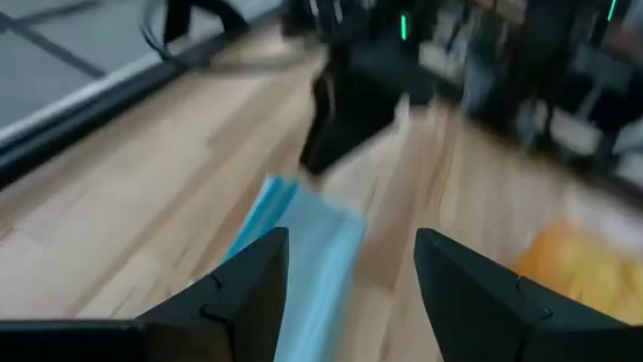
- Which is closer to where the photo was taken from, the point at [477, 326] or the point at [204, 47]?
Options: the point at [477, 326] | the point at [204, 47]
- the point at [477, 326]
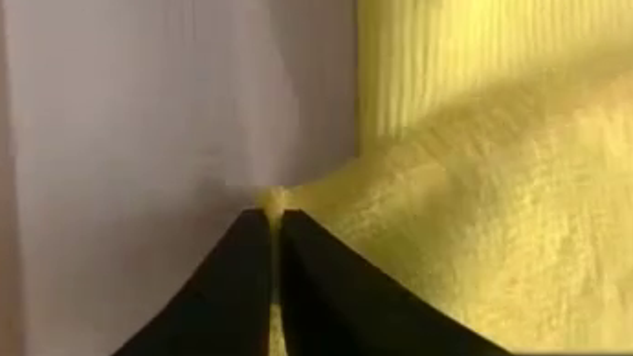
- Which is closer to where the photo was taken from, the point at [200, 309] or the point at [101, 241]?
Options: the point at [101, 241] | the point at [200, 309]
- the point at [200, 309]
